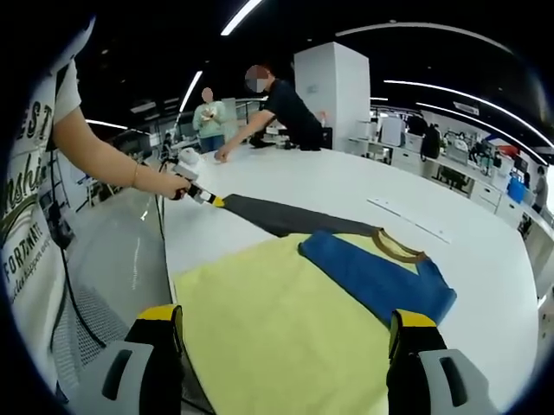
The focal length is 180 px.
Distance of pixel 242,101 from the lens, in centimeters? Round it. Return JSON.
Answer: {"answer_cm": 498}
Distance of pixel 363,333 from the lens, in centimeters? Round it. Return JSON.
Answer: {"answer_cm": 20}
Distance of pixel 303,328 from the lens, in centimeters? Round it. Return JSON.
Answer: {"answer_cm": 22}
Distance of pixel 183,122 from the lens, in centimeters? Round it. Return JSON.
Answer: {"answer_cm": 474}
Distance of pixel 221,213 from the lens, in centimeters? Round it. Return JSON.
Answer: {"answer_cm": 49}
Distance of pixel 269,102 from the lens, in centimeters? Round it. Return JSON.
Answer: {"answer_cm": 108}
